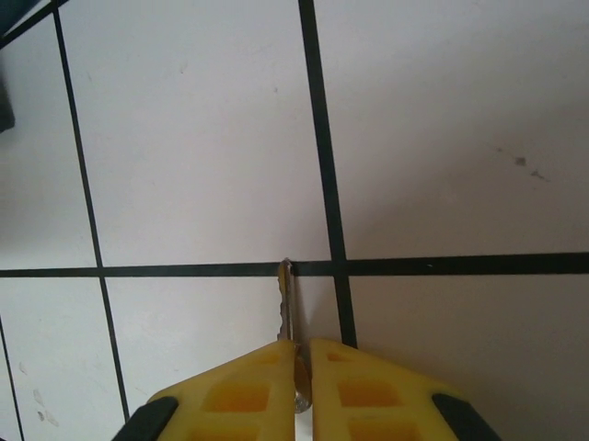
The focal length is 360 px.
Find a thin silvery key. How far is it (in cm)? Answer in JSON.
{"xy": [289, 333], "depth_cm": 9.6}
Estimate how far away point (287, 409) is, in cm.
6.1
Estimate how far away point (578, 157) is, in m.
0.06
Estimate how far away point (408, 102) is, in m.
0.07
